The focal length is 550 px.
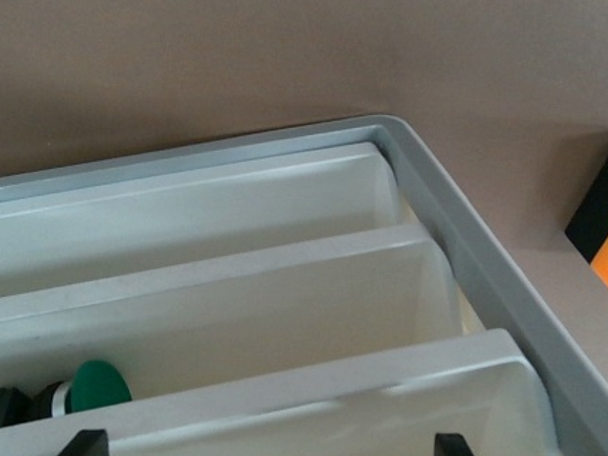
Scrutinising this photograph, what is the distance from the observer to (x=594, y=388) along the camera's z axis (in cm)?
14.6

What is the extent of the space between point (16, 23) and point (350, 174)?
0.509 feet

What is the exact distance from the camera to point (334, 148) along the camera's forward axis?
26.6 centimetres

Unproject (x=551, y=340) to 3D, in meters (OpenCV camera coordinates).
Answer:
(0.073, 0.033, 0.161)

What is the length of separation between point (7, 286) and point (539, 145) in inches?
11.35

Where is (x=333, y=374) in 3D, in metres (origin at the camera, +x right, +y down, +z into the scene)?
(0.008, 0.042, 0.154)

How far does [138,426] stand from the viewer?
0.473 ft

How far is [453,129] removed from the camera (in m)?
0.29

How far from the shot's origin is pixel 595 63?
28.0 centimetres

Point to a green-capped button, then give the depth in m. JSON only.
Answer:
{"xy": [91, 388], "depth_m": 0.211}

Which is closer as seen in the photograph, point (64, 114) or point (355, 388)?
point (355, 388)

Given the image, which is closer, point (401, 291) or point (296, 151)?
point (401, 291)

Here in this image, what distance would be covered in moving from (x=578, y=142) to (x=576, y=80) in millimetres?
40

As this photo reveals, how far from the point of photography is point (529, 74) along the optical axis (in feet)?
0.91

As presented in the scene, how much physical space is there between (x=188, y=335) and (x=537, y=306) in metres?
0.13

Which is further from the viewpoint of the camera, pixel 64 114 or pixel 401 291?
pixel 64 114

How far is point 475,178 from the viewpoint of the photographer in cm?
31.2

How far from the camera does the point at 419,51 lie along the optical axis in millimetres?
262
